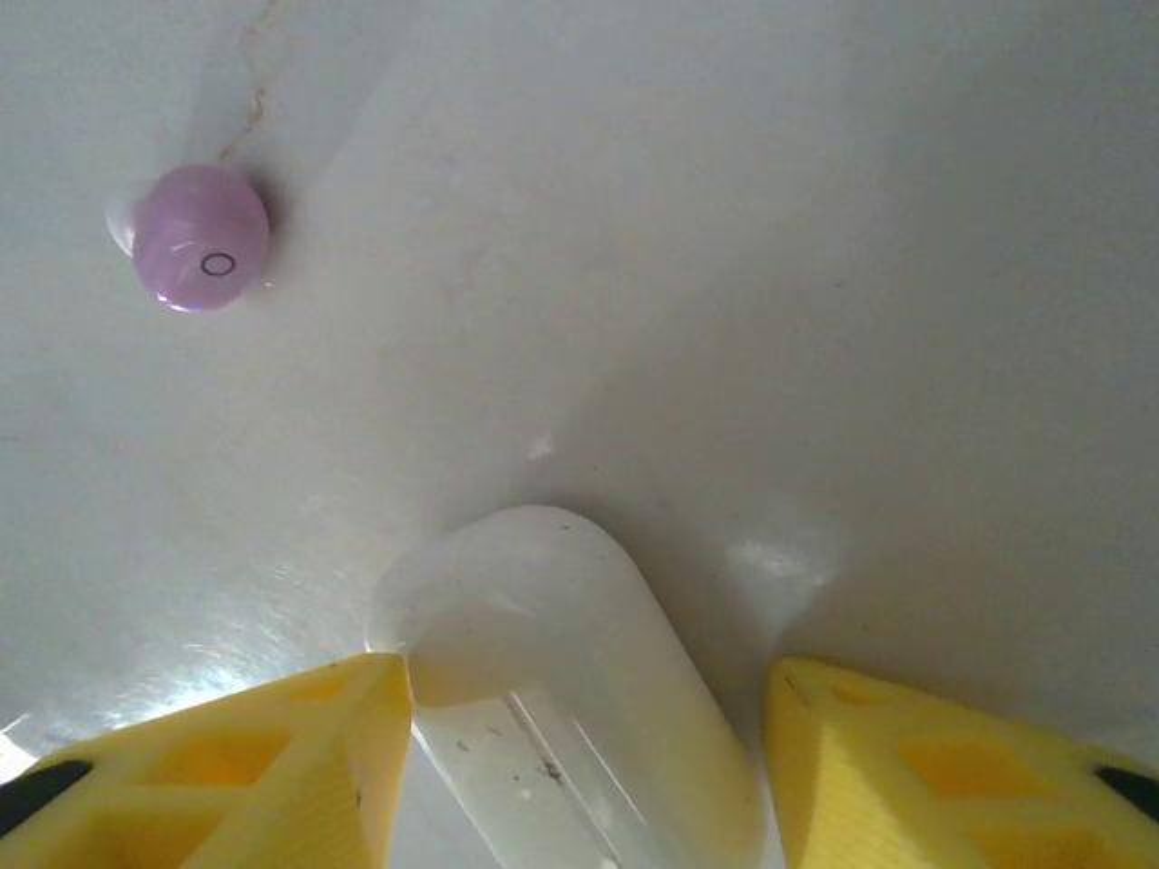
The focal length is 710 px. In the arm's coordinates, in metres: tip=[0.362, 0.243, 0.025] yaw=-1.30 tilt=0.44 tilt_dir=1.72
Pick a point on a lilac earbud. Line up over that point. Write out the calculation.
Lilac earbud: pixel (203, 221)
Going straight down, the gripper lands at: (586, 688)
Error right in the image ≈ -0.055 m
Error up in the image ≈ 0.057 m
Image right, in the arm's axes = (cos(yaw), sin(yaw)) = (cos(-1.30), sin(-1.30)) = (0.267, -0.964)
Image up, in the arm's axes = (-sin(yaw), cos(yaw)) = (0.964, 0.267)
Move = error right × image right + error up × image up = -0.055 × (0.267, -0.964) + 0.057 × (0.964, 0.267) = (0.040, 0.068) m
Target = tip + move = (0.362, 0.243) + (0.040, 0.068) = (0.402, 0.311) m
Length of the move = √(0.040² + 0.068²) = 0.079 m
Lined up before the move (within 0.02 m)? 0.079 ≥ 0.02, so no
